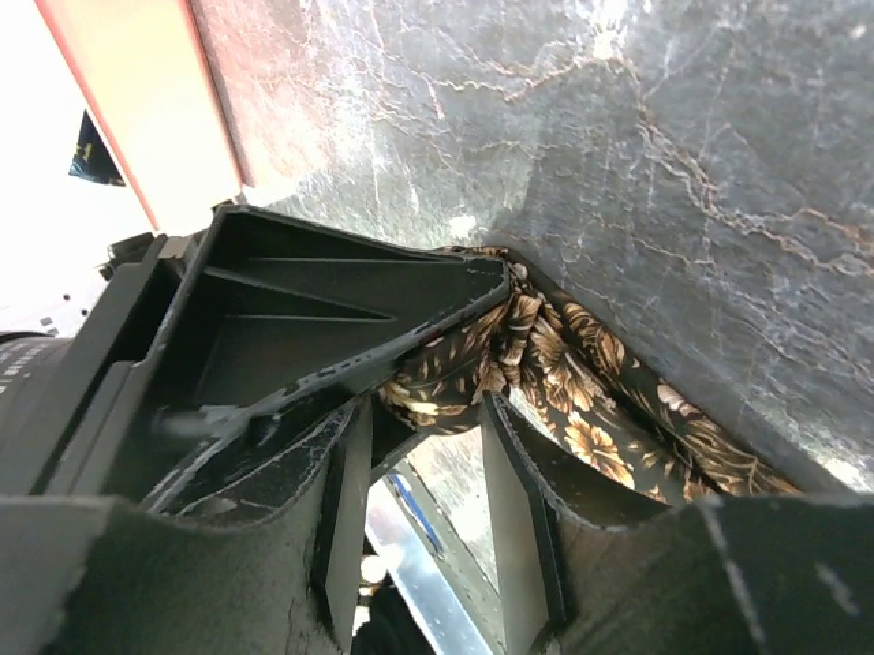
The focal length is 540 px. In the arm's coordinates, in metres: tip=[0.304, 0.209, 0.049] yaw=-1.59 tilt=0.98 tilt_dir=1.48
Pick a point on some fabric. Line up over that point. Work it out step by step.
Fabric: at (602, 403)
Going straight down, the gripper lands at: (532, 344)
Gap right in the picture ≈ 0.033 m
Gap up in the picture ≈ 0.013 m (measured parallel to the ground, though from here the point appears below the landing spot)
Picture right, in the arm's axes = (cos(yaw), sin(yaw)) = (cos(-1.59), sin(-1.59)) = (-0.019, -1.000)
Picture up, in the arm's axes = (-sin(yaw), cos(yaw)) = (1.000, -0.019)
Move = gap right × picture right + gap up × picture up = 0.033 × (-0.019, -1.000) + 0.013 × (1.000, -0.019) = (0.012, -0.033) m
Target = tip + move = (0.304, 0.209) + (0.012, -0.033) = (0.316, 0.176) m
Length of the move = √(0.012² + (-0.033)²) = 0.035 m
Lined up before the move (within 0.02 m)? 0.035 ≥ 0.02, so no
